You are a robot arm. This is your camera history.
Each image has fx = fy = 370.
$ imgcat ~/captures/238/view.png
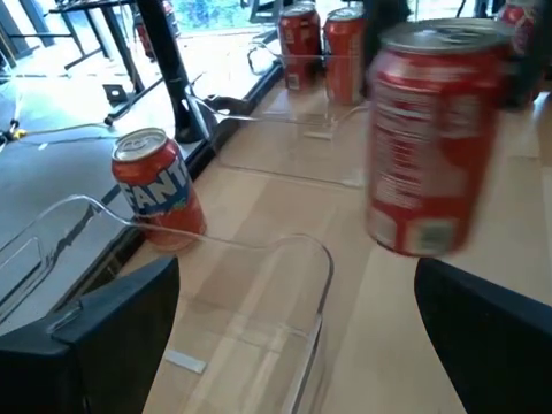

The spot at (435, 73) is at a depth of 15.4 centimeters.
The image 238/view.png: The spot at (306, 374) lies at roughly 27.4 centimeters from the camera.
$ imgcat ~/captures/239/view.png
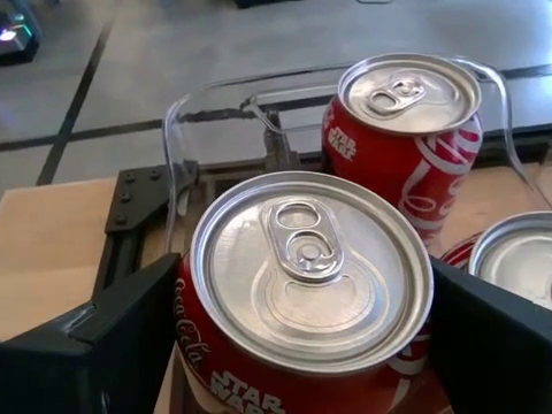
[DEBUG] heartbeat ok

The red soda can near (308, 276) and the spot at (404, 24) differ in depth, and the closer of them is the red soda can near (308, 276).
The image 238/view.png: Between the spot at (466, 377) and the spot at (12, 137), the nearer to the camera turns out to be the spot at (466, 377).
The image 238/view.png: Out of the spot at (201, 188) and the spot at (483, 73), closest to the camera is the spot at (483, 73).
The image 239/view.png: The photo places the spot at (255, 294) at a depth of 7.9 centimeters.
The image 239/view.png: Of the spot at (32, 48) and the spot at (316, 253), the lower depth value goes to the spot at (316, 253).
